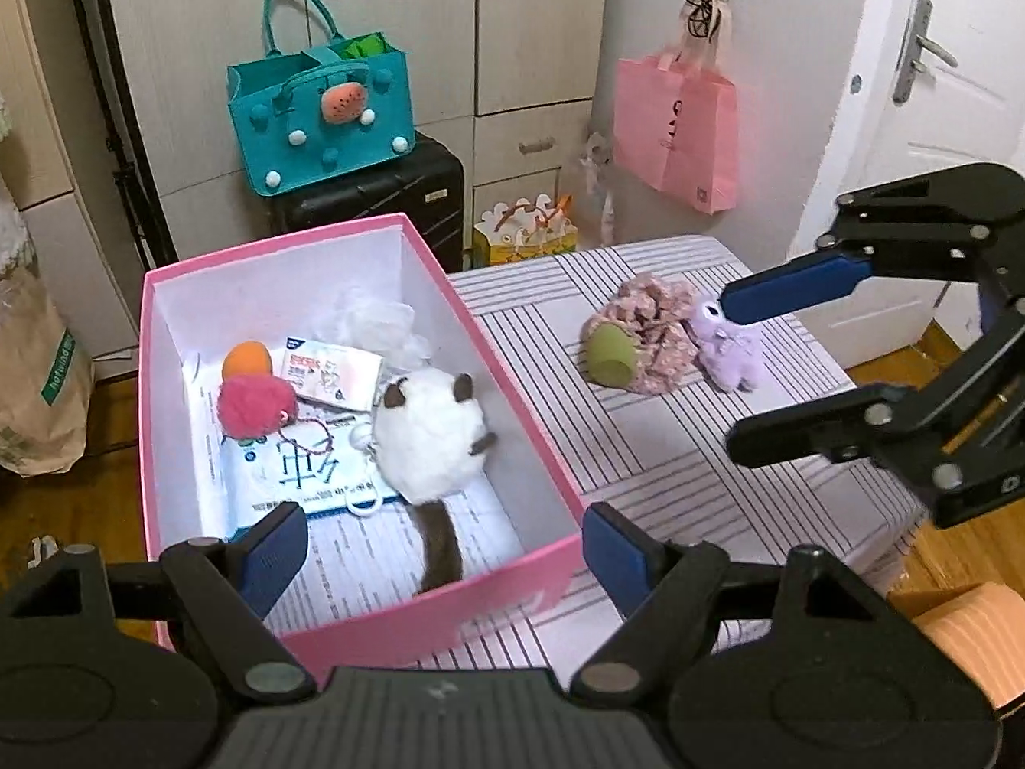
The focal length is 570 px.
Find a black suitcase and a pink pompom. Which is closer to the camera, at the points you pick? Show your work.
Black suitcase: pixel (422, 184), depth ~ 95.0 cm
Pink pompom: pixel (256, 405), depth ~ 36.6 cm
Depths: 36.6 < 95.0
Closer to the camera: pink pompom
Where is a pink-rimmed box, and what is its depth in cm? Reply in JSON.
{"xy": [265, 291], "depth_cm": 41.2}
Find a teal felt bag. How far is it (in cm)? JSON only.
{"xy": [324, 112], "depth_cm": 77.9}
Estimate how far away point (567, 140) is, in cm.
129.3
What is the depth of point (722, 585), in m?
0.08
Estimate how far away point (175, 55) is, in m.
0.77
